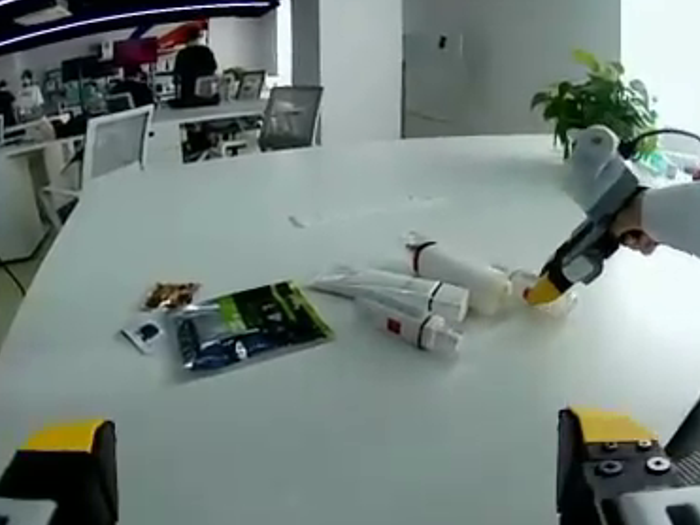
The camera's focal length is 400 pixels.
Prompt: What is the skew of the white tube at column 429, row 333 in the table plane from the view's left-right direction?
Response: 40°

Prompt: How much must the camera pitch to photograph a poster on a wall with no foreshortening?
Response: 28°

